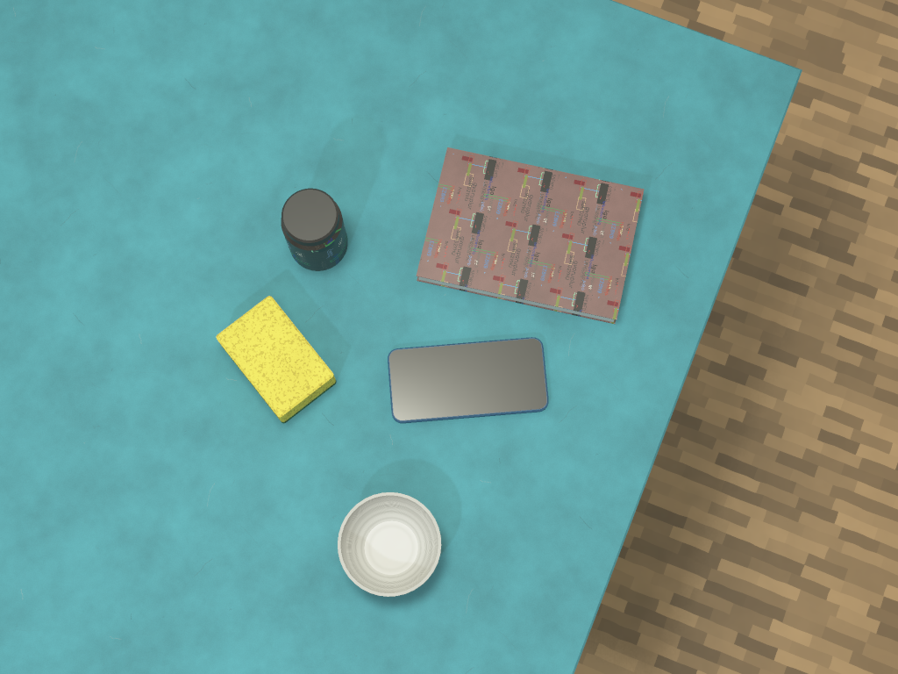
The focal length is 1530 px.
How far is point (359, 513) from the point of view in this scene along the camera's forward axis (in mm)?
1510

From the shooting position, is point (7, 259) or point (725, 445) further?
point (725, 445)

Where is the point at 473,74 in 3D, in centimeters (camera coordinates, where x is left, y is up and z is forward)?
(-2.6, 28.2, 164.5)

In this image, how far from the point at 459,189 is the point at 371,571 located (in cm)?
40.3

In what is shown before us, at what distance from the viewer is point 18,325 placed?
1.586 meters

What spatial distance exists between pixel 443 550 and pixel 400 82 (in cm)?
50.1

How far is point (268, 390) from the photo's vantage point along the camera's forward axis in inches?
60.19

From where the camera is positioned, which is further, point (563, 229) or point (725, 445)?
point (725, 445)

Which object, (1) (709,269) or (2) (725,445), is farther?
(2) (725,445)

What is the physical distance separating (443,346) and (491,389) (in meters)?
0.066

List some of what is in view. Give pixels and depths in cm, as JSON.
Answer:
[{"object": "phone", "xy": [467, 380], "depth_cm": 155.9}, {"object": "sponge", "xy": [276, 359], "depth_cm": 153.6}]

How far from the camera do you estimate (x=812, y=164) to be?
8.119ft

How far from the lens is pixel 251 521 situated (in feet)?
5.041

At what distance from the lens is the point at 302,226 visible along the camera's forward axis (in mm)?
1503

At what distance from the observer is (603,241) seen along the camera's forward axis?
158.0 centimetres

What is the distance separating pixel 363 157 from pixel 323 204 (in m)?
0.135

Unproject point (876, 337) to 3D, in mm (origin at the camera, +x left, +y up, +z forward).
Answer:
(-671, -1, 2407)

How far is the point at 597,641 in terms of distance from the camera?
2303mm
